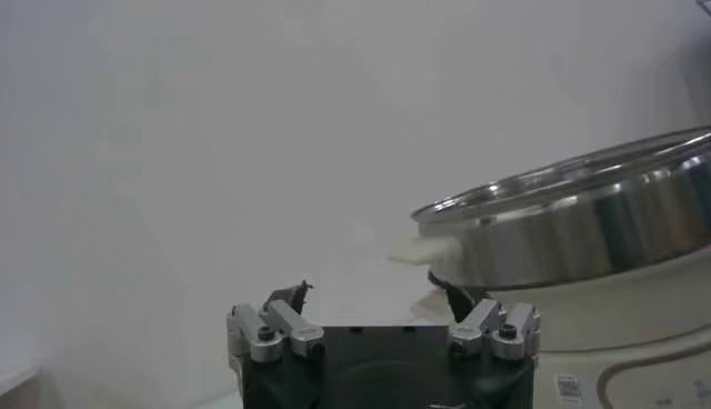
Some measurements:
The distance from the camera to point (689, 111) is 872 millimeters.
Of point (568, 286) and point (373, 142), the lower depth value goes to point (568, 286).
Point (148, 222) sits 645 millimeters from the camera.
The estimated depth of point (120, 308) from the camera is 640 millimeters.
